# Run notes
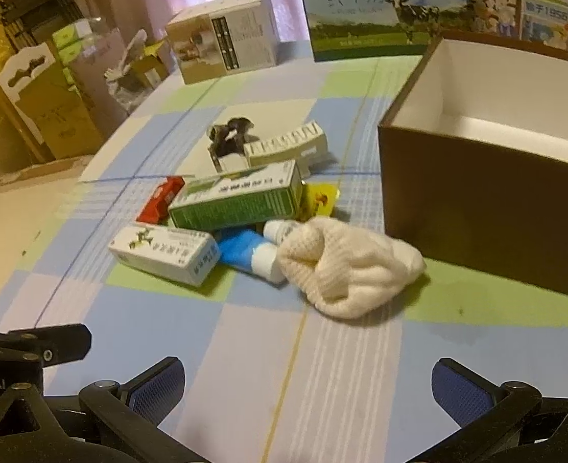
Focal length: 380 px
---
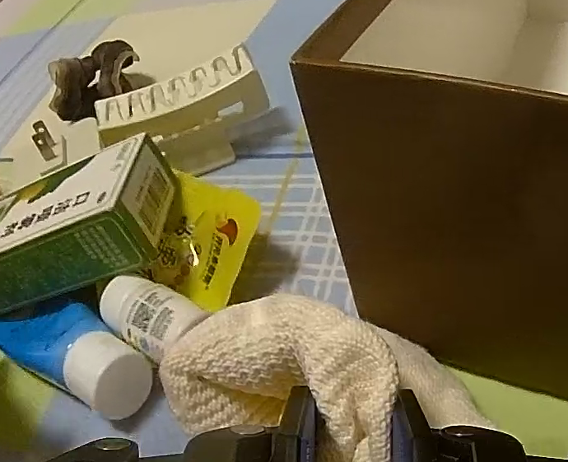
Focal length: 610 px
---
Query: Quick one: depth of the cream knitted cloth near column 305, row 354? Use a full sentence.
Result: Along the camera's viewing axis, the cream knitted cloth near column 305, row 354 is 0.141 metres out.
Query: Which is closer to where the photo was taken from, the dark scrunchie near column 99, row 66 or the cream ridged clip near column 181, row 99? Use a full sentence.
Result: Between the dark scrunchie near column 99, row 66 and the cream ridged clip near column 181, row 99, the one that comes first in depth is the cream ridged clip.
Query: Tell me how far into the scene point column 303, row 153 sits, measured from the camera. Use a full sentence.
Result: The scene depth at point column 303, row 153 is 0.310 metres.
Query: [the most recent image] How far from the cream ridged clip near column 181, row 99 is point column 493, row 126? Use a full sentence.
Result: In the real scene, point column 493, row 126 and the cream ridged clip near column 181, row 99 are separated by 0.206 metres, point to point.
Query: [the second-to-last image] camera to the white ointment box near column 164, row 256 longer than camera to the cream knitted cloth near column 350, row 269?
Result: yep
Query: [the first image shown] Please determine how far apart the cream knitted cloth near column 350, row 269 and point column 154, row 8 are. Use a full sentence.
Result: The vector from the cream knitted cloth near column 350, row 269 to point column 154, row 8 has a length of 1.816 metres.
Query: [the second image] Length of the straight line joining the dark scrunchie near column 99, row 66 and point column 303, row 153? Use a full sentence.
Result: The actual distance between the dark scrunchie near column 99, row 66 and point column 303, row 153 is close to 0.153 metres.
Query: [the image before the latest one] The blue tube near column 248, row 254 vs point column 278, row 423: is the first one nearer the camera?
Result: nope
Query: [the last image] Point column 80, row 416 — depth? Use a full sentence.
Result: From the lens, point column 80, row 416 is about 0.234 metres away.
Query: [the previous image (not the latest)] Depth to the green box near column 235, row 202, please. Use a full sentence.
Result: The green box near column 235, row 202 appears at a camera distance of 0.330 metres.
